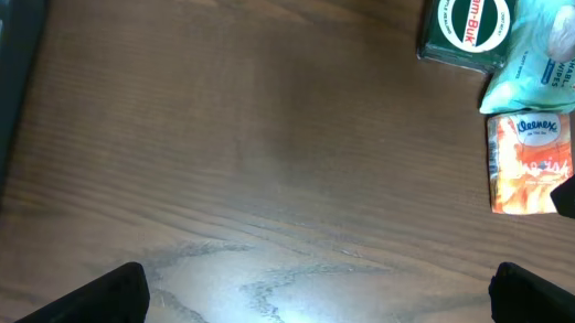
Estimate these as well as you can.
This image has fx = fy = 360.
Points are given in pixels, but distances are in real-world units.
The estimated distance from pixel column 504, row 301 to pixel column 433, row 49 is twenty-two centimetres.
The camera sees pixel column 445, row 117 at a depth of twenty-eight centimetres.
When pixel column 504, row 301 and pixel column 22, row 46 are compared by distance to the camera, the closer is pixel column 504, row 301.
From the lens, pixel column 178, row 176 is about twenty-nine centimetres away.
The z-distance from the camera to pixel column 316, row 215 is twenty-eight centimetres.
